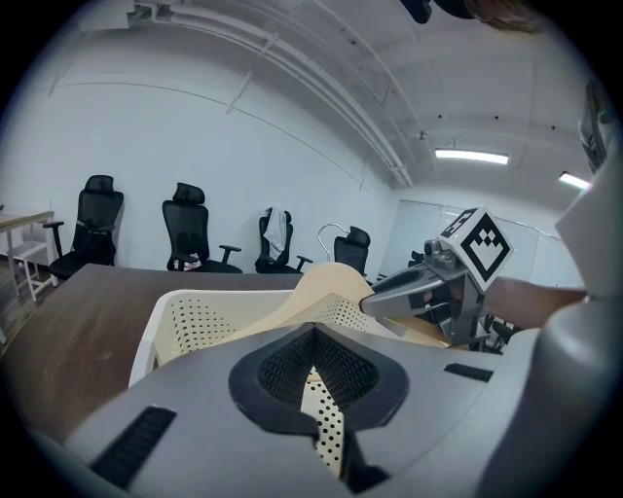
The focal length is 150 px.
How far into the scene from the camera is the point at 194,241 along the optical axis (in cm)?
120.0

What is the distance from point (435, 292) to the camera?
0.423ft

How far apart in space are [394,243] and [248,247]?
3211 millimetres

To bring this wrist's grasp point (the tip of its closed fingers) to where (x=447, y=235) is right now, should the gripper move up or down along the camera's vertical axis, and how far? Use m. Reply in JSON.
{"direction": "up", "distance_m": 0.073}

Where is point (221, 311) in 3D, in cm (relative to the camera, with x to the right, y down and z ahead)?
(-13.1, 8.9, 18.8)

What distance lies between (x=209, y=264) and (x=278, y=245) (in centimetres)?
80.7

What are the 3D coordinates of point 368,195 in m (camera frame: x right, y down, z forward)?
(1.194, -1.144, 2.826)

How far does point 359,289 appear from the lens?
0.632 ft

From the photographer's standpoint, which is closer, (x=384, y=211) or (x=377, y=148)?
(x=377, y=148)

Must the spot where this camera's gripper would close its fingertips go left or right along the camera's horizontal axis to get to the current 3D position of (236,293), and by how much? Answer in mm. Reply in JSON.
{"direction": "left", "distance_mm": 116}

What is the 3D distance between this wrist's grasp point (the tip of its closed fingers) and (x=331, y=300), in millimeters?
86

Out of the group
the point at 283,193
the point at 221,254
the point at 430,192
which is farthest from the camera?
the point at 430,192

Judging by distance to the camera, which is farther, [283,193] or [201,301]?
[283,193]

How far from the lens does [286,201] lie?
1.866 meters

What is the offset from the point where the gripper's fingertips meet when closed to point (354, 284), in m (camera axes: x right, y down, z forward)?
(0.052, -0.008, 0.083)

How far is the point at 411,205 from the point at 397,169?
1.006 meters

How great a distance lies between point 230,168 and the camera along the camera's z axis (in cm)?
137.7

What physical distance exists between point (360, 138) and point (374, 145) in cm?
50.9

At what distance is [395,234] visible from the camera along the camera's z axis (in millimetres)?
3294

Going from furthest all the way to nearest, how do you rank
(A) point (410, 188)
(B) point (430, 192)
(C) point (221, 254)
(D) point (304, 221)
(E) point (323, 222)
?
(A) point (410, 188), (B) point (430, 192), (E) point (323, 222), (D) point (304, 221), (C) point (221, 254)

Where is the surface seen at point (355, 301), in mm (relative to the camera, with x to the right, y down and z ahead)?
(62, 69, 193)

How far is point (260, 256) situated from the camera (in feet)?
4.807

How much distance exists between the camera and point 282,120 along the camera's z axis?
1503 mm

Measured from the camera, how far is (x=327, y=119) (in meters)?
1.841

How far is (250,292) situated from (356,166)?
292.9 cm

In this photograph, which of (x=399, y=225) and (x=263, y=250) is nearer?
(x=263, y=250)

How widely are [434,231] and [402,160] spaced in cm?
181.2
